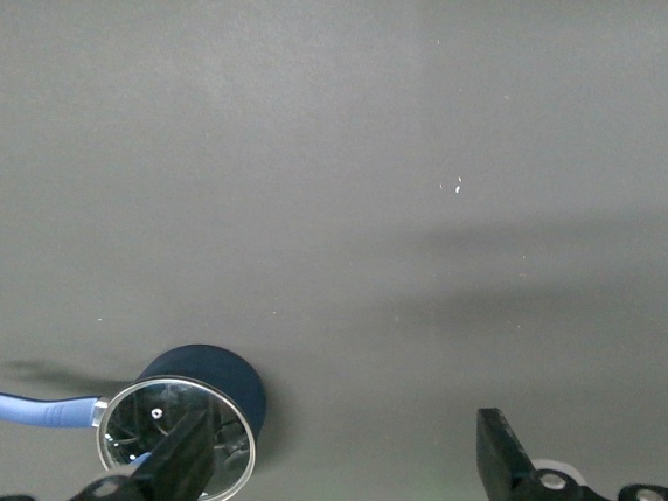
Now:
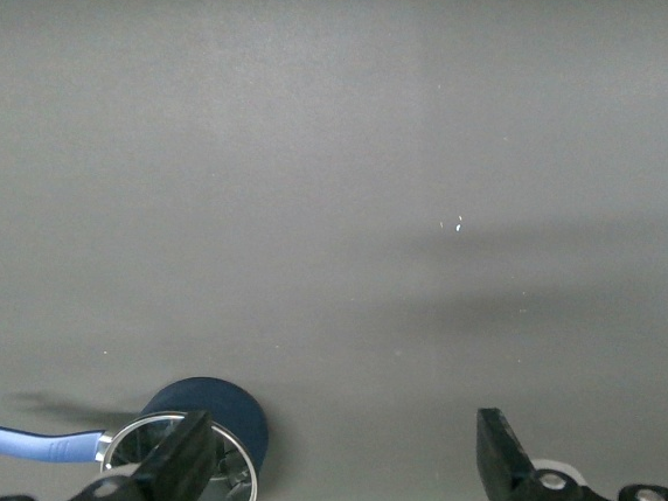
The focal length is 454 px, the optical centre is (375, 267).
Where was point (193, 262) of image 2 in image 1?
[188, 225]
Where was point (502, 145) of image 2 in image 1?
[503, 104]
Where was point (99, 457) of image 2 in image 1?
[96, 422]
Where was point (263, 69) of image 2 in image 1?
[257, 23]
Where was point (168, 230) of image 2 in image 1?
[162, 193]
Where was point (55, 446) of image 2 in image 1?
[50, 411]
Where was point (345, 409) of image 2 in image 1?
[343, 376]
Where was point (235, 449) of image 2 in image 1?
[233, 418]
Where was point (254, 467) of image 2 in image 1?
[251, 432]
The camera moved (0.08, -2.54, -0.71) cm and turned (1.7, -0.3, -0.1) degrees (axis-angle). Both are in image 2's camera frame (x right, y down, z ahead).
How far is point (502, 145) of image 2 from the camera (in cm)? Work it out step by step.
Same point in image 1: (503, 104)
Lens distortion: small
With the camera's turn undone = (503, 104) rotated by (-1.7, 0.3, 0.1) degrees = (505, 119)
Disparity in y = 119 − 145 = -26 px
Pixels from centre = 119 − 267 = -148 px
Depth = (focal length × move down − pixels from centre × move ahead) ÷ disparity = (454 × (-2.54) − (-148) × (-0.71)) ÷ (-26) = (-1153.16 − 105.08) ÷ (-26) = -1258.24 ÷ (-26) = 48.4 cm
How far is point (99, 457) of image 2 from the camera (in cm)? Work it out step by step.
Same point in image 1: (96, 422)
Lens distortion: small
With the camera's turn undone = (96, 422) rotated by (-1.7, 0.3, 0.1) degrees = (96, 436)
Disparity in y = 436 − 457 = -21 px
Pixels from centre = 436 − 267 = 169 px
Depth = (focal length × move down − pixels from centre × move ahead) ÷ disparity = (454 × (-2.54) − 169 × (-0.71)) ÷ (-21) = (-1153.16 − (-119.99)) ÷ (-21) = -1033.17 ÷ (-21) = 49.2 cm
